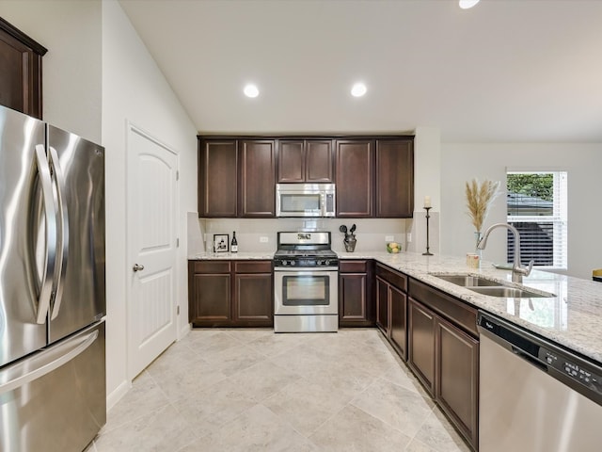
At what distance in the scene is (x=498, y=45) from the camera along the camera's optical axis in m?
2.46

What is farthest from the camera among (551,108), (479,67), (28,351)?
(551,108)

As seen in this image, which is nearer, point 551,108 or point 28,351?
point 28,351

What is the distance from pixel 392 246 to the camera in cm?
373

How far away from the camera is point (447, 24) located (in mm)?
2295

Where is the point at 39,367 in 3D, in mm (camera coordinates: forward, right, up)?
(1201, -1190, -645)

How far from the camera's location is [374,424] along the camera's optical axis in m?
1.76

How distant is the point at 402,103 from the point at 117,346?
3753 millimetres

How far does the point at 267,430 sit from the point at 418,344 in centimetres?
132

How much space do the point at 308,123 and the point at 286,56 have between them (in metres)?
1.01

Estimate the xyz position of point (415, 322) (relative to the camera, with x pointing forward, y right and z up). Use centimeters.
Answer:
(224, 97, -82)

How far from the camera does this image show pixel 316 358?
2646 millimetres

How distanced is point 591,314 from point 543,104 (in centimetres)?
317

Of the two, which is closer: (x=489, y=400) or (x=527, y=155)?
(x=489, y=400)

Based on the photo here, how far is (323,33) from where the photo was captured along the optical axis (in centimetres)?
240

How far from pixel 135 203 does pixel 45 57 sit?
1.14 meters

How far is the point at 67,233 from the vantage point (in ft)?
4.30

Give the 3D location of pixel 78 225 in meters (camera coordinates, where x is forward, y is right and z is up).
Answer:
(1.46, -1.24, 0.00)

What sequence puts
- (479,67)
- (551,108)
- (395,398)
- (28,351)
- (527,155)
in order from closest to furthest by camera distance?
(28,351) → (395,398) → (479,67) → (551,108) → (527,155)

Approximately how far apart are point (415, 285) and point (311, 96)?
2384 mm

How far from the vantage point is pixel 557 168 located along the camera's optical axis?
4.07m

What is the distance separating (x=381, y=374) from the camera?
7.70ft

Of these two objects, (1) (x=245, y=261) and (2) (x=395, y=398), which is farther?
(1) (x=245, y=261)
